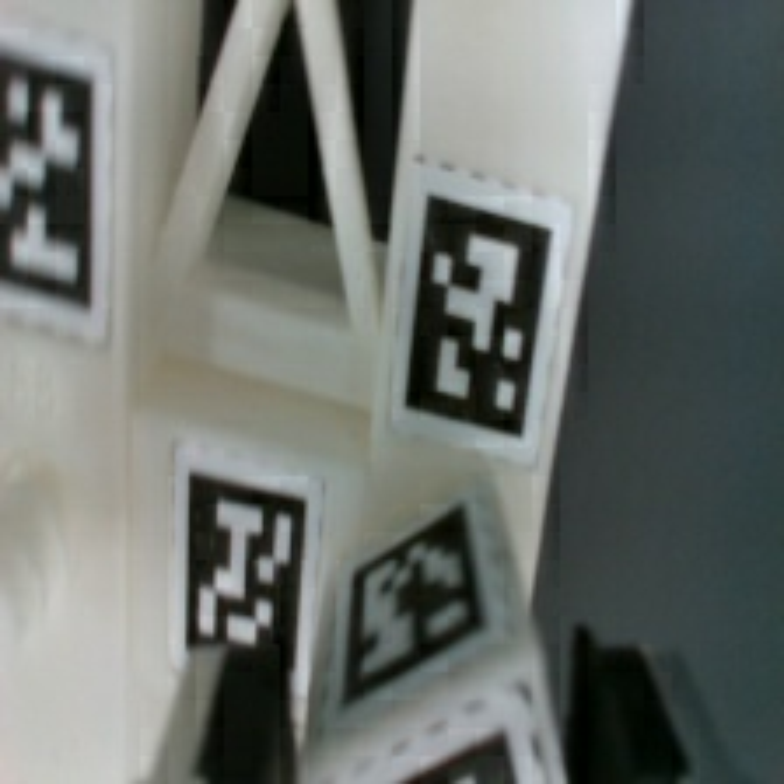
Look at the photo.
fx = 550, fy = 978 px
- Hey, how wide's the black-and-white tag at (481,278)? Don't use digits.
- three centimetres
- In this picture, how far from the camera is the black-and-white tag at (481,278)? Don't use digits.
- nine centimetres
